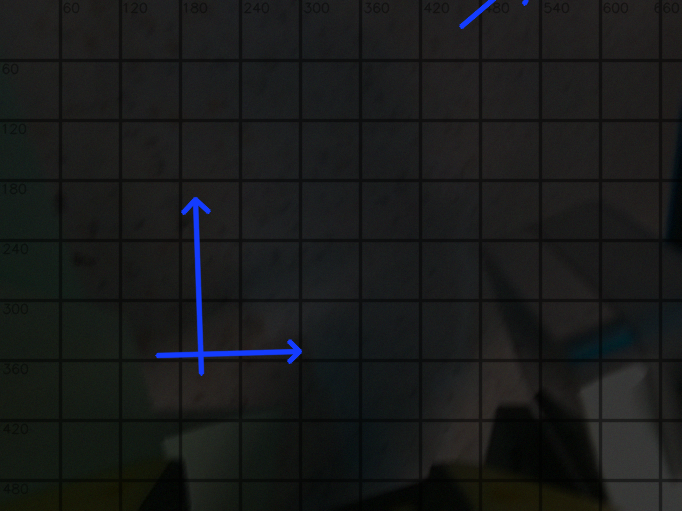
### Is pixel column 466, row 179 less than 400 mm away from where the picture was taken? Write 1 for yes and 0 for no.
1

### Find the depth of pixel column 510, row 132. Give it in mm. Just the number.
217

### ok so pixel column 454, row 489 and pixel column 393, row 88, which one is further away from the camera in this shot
pixel column 393, row 88

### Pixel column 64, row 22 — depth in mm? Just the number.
86

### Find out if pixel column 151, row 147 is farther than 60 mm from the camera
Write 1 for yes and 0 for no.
1

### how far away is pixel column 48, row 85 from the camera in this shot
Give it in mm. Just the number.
85

